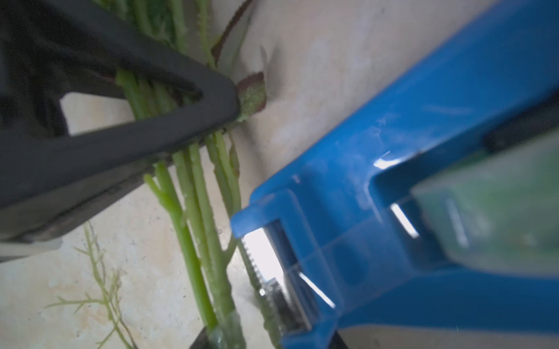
**Which is the far one, the spot at pixel (135, 234) or the spot at pixel (193, 170)?**
spot at pixel (135, 234)

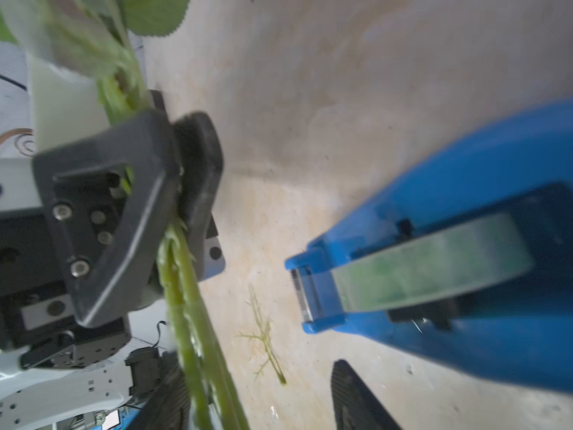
**Which is the far one, the spot at pixel (207, 215) or the spot at pixel (235, 76)?**
spot at pixel (235, 76)

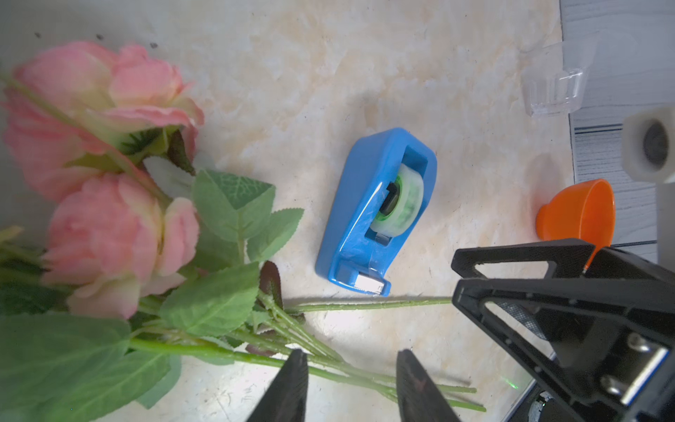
**Which is the far one, the spot at pixel (428, 350) or the spot at pixel (134, 135)?**
spot at pixel (428, 350)

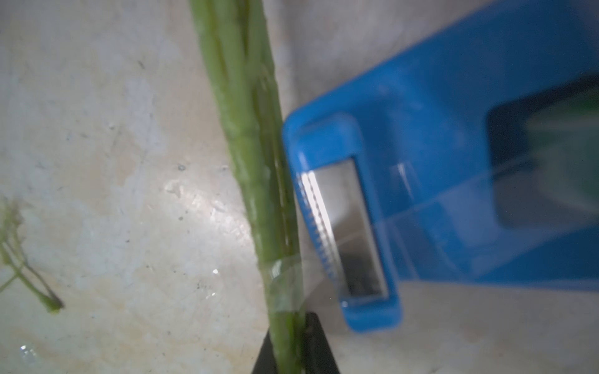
**Which is the far one, the spot at pixel (137, 342) or the spot at pixel (326, 54)?**
spot at pixel (137, 342)

